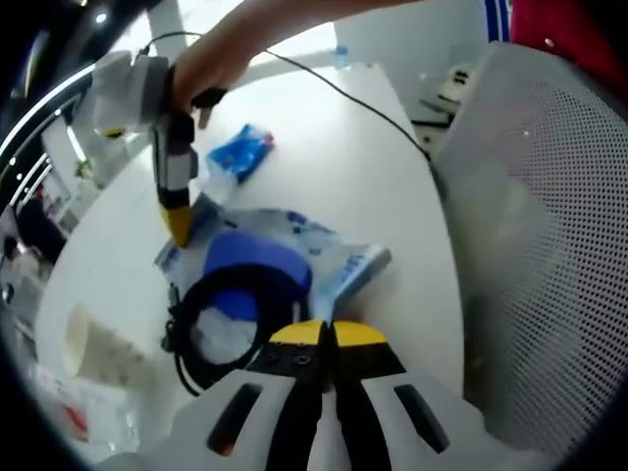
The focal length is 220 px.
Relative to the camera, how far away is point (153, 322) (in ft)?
0.537

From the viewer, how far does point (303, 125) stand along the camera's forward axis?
0.400 metres

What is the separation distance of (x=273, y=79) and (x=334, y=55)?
512mm

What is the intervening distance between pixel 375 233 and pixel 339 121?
29.8 centimetres

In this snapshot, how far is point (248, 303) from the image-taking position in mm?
154

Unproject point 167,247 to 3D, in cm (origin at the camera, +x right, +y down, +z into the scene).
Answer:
(-15.8, 1.4, 19.5)

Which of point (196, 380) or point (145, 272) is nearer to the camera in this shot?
point (196, 380)

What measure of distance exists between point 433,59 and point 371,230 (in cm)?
226.0

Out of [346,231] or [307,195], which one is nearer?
[346,231]

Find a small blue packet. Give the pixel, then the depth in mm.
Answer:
(241,151), 337 mm

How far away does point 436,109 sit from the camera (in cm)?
133.8

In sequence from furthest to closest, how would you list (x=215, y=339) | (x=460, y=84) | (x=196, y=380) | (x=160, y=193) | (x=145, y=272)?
1. (x=460, y=84)
2. (x=145, y=272)
3. (x=160, y=193)
4. (x=215, y=339)
5. (x=196, y=380)

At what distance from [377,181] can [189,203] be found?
0.201m

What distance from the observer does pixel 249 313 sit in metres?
0.150

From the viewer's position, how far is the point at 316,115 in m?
0.434

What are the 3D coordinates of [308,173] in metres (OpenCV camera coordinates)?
(-0.008, -0.079, 0.272)

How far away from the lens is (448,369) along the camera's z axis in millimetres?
100

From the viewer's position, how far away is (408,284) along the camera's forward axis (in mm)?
149
